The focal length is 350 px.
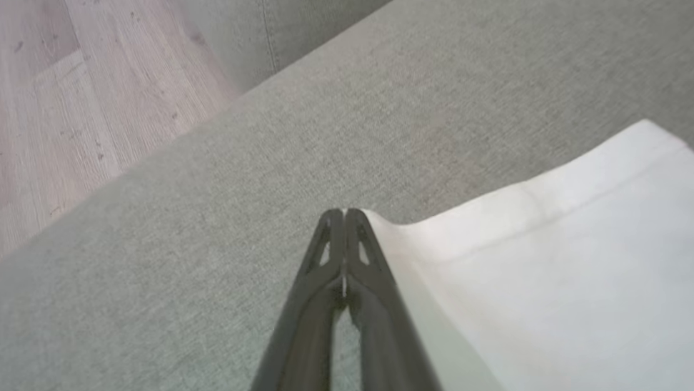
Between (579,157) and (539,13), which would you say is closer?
(579,157)

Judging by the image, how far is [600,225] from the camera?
12.0 centimetres

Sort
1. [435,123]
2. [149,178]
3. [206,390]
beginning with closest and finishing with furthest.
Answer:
[206,390]
[435,123]
[149,178]

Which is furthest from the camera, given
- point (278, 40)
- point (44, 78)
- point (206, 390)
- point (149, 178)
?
point (44, 78)

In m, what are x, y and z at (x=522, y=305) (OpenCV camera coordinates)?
(0.058, 0.036, 0.115)

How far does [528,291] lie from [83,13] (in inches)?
43.34

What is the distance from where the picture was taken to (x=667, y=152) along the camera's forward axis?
0.414 feet

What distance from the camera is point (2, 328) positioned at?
15.7cm

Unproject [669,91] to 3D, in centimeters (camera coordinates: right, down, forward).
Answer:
(13.1, -4.2, 13.7)

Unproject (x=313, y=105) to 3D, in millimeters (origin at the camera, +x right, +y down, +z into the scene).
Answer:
(-17, -46, 176)

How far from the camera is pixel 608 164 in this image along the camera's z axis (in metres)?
0.128

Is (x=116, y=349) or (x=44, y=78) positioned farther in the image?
(x=44, y=78)

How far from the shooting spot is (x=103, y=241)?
0.167 metres

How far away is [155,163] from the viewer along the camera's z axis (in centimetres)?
19.1

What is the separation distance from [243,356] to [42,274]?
12.5 cm

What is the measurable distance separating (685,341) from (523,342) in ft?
0.151

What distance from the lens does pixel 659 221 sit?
116 millimetres

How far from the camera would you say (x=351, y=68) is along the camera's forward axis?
184mm

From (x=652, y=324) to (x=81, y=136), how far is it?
85.4cm

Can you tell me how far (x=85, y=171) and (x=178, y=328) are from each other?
2.187 ft

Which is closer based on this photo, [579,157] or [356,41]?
[579,157]

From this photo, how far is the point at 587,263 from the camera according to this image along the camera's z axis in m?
0.116

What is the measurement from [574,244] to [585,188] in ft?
0.073
